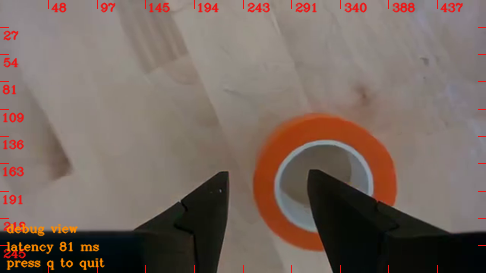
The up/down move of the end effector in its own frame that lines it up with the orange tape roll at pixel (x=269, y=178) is 0.1 cm up.
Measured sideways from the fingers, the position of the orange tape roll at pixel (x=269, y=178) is 0.1 cm right.
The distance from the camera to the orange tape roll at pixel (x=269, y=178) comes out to 10.8 cm.
